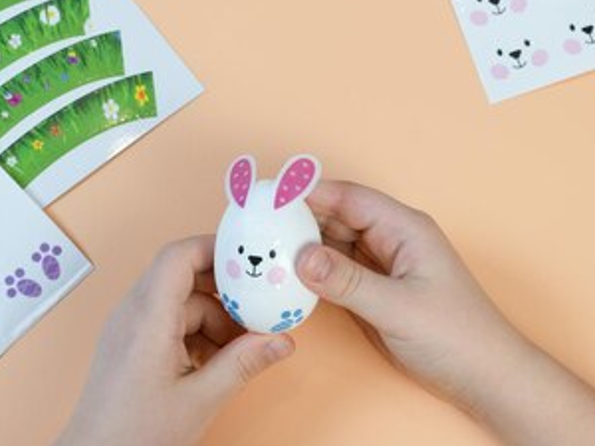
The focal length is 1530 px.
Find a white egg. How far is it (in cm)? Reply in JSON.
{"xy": [266, 244], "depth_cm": 46.7}
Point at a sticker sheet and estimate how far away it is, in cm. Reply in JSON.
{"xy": [14, 66], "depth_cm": 54.8}
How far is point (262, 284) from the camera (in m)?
0.467
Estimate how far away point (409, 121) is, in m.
0.549
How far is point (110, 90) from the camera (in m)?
0.548
